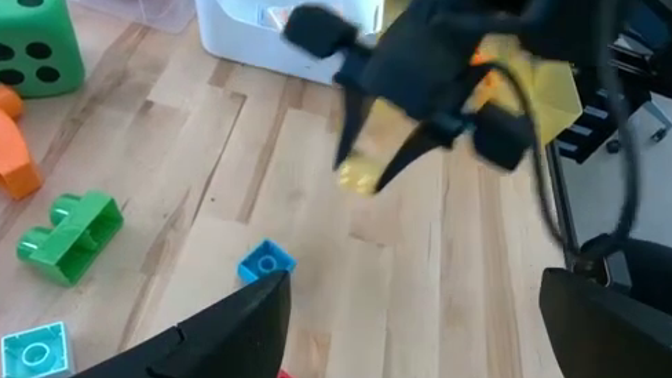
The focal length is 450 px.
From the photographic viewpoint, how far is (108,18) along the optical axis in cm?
51.4

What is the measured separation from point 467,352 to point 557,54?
0.811 feet

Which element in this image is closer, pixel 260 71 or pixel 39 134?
pixel 39 134

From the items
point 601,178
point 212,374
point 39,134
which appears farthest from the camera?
point 601,178

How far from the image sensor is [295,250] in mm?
389

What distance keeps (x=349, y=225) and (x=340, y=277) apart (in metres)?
0.055

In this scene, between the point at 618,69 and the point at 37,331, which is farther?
the point at 618,69

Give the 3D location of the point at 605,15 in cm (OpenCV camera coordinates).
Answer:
(13.8, -8.9, 21.9)

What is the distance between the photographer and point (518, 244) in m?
0.444

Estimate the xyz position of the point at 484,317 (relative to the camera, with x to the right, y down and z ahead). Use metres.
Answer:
(0.133, 0.116, 0.385)

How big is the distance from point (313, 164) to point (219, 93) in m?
0.128

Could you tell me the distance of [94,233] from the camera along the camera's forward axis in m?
0.347

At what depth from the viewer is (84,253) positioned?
34.2 centimetres

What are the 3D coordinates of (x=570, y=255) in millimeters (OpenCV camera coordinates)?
(246, 70, 442)

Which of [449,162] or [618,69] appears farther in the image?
[618,69]

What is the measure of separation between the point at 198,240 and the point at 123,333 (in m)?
0.088

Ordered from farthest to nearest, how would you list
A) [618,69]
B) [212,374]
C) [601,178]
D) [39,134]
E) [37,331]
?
[601,178]
[618,69]
[39,134]
[37,331]
[212,374]

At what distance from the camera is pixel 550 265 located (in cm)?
43.6

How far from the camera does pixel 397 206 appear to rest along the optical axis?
441 millimetres

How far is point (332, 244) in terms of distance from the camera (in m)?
0.400

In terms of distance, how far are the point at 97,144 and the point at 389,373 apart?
31.8cm

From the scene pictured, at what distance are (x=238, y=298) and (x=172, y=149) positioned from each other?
0.366 meters

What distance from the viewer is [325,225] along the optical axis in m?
0.411
